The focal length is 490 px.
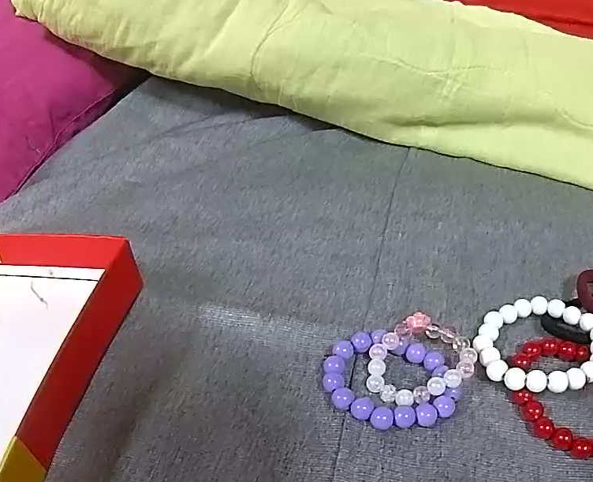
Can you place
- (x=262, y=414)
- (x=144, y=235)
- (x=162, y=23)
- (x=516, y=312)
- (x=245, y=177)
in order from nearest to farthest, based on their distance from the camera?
(x=262, y=414), (x=516, y=312), (x=144, y=235), (x=245, y=177), (x=162, y=23)

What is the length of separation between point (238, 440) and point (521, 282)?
17.5 cm

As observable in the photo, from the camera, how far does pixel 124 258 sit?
0.23 meters

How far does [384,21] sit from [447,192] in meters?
0.16

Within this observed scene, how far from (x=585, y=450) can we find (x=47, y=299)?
0.923 feet

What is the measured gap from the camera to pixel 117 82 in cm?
47.0

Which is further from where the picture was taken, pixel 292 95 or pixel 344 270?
pixel 292 95

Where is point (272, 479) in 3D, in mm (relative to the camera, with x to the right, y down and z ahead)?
(-11, 87, 165)

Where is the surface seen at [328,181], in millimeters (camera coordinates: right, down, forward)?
(22, -42, 342)

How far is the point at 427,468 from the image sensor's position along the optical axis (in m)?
0.16

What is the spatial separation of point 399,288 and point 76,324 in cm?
16.0

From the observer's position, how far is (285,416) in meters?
0.19

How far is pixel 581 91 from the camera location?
35.4cm

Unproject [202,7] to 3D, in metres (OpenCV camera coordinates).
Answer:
(-0.085, -0.204, 0.378)

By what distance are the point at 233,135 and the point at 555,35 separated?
31.5cm

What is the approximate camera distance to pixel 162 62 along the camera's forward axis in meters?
0.40

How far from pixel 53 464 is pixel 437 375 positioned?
0.568 feet

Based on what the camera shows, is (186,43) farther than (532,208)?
Yes

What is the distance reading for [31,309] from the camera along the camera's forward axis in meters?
0.24

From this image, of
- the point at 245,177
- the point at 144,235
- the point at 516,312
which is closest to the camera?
the point at 516,312

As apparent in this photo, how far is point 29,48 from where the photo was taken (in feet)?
1.34

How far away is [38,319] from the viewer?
0.24m

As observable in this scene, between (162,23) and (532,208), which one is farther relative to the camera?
(162,23)
